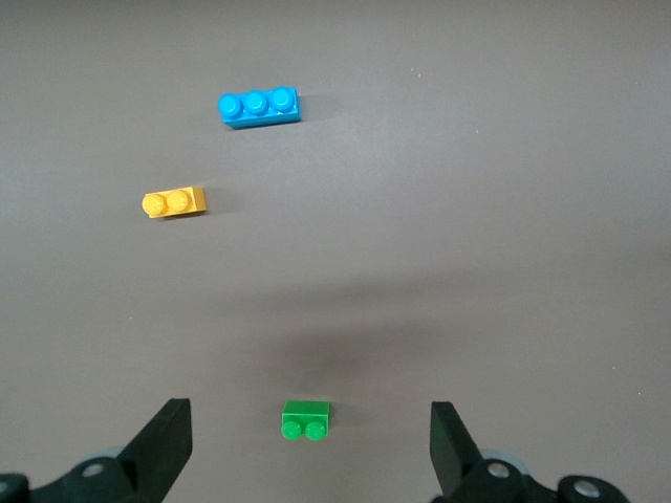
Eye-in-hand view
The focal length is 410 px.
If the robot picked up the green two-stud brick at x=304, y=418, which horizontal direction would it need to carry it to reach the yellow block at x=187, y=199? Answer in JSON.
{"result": "left"}
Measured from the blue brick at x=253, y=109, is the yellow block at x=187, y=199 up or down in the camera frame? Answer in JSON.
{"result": "down"}
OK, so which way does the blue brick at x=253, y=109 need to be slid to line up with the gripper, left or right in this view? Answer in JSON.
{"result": "right"}
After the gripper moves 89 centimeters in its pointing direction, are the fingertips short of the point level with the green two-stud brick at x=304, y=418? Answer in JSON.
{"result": false}
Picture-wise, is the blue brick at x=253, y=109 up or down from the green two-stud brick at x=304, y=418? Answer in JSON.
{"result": "up"}
